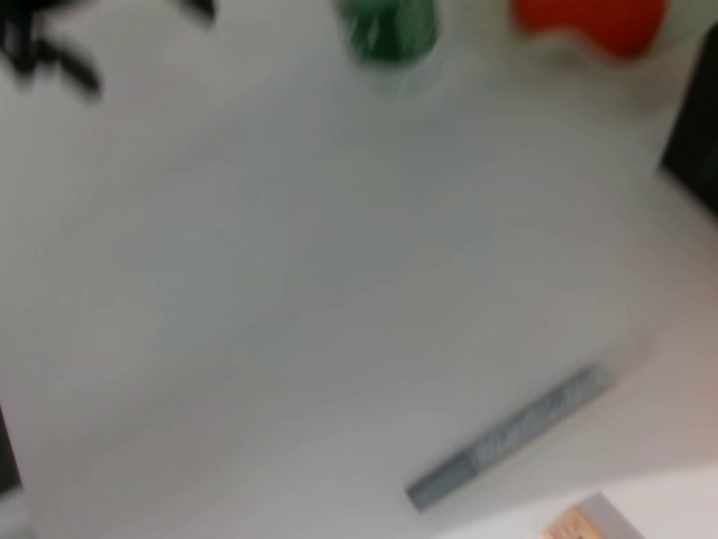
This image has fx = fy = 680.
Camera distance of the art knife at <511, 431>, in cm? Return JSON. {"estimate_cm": 31}
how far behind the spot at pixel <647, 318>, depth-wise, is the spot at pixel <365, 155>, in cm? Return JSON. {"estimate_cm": 6}
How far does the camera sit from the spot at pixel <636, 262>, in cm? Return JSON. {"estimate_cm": 34}
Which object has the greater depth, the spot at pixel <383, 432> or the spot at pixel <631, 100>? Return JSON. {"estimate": "spot at pixel <631, 100>"}
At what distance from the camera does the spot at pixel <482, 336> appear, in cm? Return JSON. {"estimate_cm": 34}
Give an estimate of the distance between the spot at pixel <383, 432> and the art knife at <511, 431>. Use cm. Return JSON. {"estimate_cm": 6}
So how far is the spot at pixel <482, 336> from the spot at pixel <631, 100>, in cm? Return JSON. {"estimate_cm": 16}
